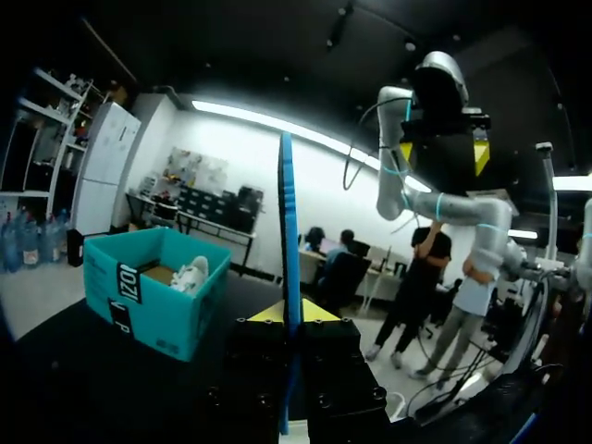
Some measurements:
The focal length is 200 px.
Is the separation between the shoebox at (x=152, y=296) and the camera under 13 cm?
No.
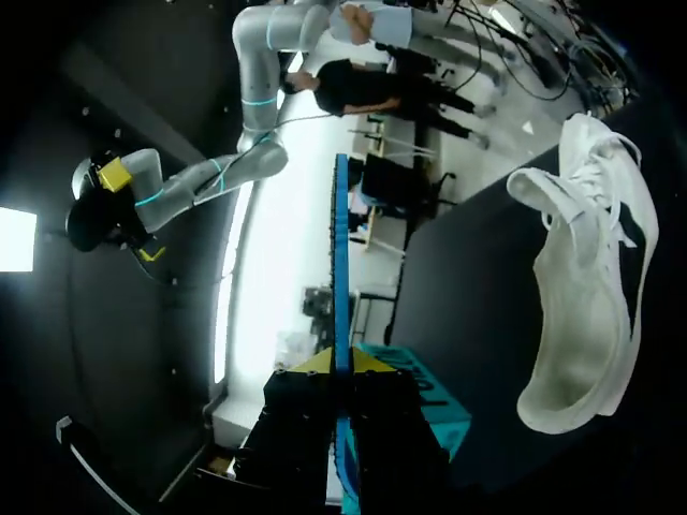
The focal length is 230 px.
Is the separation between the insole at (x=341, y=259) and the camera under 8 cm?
No.
